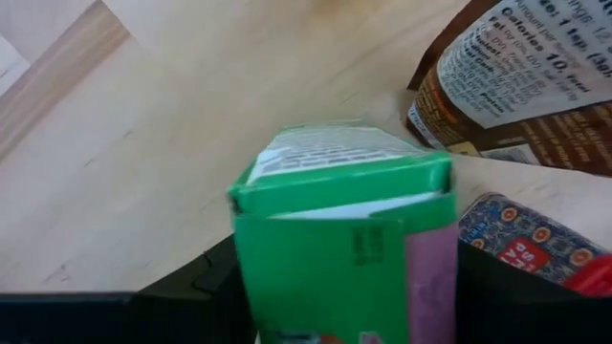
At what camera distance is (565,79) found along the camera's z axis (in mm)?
86

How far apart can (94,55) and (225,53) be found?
0.067m

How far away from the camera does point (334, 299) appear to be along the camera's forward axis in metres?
0.061

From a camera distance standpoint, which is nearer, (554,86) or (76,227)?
(554,86)

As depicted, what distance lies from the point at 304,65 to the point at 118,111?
10.2 centimetres

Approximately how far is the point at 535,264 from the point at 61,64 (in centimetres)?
24.6

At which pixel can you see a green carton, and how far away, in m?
[344,238], 0.058 m

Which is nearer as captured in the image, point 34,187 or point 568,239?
point 568,239

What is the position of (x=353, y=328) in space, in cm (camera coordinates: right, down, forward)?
(0.9, 3.1, 6.3)

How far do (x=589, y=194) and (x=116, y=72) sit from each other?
0.879ft

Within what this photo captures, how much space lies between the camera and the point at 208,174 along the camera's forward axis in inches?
6.79

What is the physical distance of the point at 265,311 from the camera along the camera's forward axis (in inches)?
2.51

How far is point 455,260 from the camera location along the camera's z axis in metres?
0.064

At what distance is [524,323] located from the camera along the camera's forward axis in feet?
0.175

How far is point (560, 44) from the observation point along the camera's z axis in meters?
0.078

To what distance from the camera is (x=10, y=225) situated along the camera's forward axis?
0.593 feet

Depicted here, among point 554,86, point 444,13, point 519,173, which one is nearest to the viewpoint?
point 554,86

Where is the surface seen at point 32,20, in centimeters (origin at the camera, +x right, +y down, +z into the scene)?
(-13.7, -7.7, 15.2)
